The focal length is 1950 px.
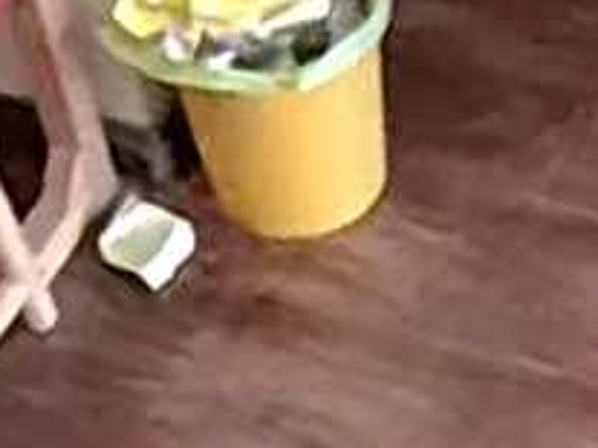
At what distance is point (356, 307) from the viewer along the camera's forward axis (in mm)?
1773

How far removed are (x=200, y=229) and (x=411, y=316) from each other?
25.8cm

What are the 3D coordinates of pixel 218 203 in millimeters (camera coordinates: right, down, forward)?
(-77, -19, 1913)

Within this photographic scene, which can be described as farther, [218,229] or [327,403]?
[218,229]

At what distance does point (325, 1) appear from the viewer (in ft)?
5.834

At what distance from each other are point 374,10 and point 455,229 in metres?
0.215

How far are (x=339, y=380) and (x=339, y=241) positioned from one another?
161 mm

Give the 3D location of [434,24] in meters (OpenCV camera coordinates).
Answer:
(0.146, -0.213, 2.100)

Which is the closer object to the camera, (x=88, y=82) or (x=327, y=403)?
(x=327, y=403)

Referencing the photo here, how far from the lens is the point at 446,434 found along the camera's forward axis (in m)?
1.651

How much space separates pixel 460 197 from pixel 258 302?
0.216 m

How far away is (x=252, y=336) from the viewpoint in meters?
1.783

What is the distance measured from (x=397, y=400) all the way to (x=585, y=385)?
174 millimetres

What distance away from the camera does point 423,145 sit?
1852 mm

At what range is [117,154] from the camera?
1945mm

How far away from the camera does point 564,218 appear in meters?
1.769

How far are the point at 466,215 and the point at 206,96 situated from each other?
0.260 m

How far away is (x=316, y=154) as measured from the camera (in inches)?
69.46

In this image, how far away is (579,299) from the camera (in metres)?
1.698

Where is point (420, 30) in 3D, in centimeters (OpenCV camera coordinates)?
(13.1, -20.8, 211.5)
